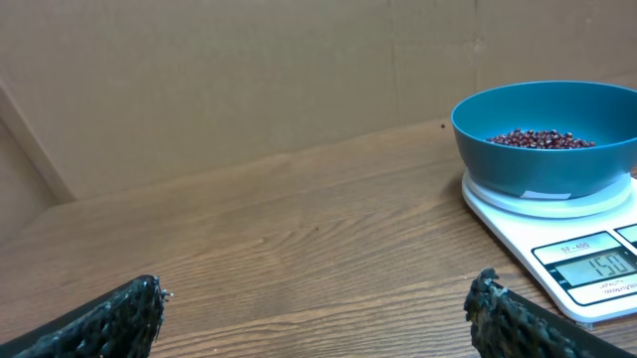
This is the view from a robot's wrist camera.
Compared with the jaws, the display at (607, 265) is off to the right.
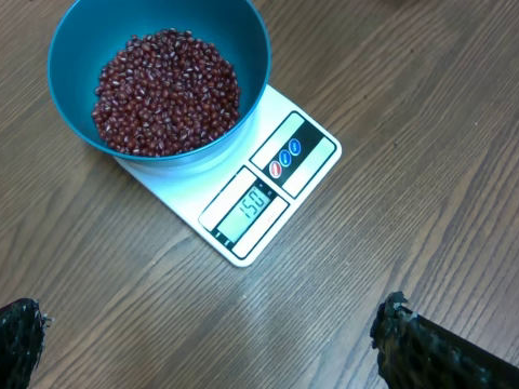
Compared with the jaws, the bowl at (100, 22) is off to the left.
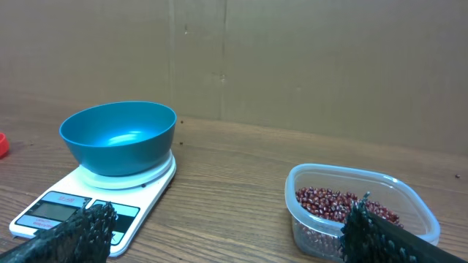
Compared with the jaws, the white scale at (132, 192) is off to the left.
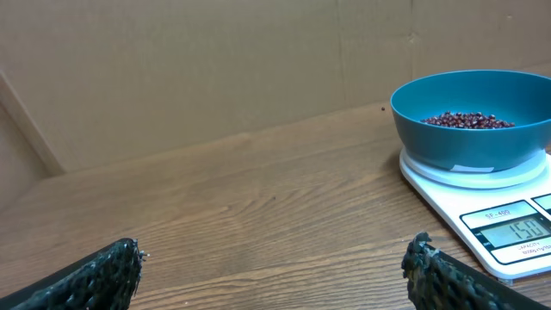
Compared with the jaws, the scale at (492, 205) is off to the right.
